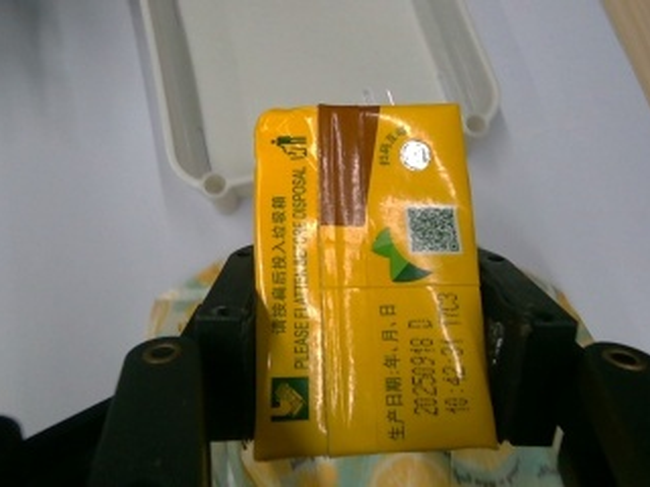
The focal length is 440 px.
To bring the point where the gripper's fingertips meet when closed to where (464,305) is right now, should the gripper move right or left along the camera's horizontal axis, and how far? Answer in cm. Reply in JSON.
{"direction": "right", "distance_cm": 1.7}

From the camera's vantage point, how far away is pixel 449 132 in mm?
84

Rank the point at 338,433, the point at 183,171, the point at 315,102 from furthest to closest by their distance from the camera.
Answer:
the point at 315,102 > the point at 183,171 > the point at 338,433

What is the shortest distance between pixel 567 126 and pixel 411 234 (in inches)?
11.54

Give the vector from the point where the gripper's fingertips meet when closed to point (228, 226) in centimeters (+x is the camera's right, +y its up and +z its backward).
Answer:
(-7.1, 1.8, -17.5)

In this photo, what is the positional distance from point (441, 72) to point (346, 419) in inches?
11.75

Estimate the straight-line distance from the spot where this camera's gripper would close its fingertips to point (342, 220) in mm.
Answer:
34

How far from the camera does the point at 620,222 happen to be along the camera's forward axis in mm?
303

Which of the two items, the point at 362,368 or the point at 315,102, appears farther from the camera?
the point at 315,102

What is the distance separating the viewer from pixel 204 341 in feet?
0.23

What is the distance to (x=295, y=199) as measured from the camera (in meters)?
0.08

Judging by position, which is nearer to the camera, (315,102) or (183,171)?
(183,171)

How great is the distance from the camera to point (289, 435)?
7.4cm

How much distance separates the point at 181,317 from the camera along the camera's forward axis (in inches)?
10.27

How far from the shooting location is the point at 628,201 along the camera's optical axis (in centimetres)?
30.6

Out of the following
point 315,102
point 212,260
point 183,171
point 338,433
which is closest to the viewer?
point 338,433

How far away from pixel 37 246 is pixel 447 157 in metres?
0.29

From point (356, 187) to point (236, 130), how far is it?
0.24m

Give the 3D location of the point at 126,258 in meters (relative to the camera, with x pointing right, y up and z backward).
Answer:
(-0.127, -0.010, -0.281)

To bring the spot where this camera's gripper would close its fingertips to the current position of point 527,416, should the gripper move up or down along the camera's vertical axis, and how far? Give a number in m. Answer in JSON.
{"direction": "down", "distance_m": 0.022}

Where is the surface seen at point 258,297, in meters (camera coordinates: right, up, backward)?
(-0.012, -0.010, -0.079)

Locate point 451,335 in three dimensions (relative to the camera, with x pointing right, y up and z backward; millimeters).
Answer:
(22, -16, -77)

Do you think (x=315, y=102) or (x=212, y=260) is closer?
(x=212, y=260)

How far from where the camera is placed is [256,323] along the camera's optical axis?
0.08 metres

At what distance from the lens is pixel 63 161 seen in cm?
29.5

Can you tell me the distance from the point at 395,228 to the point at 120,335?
241 millimetres
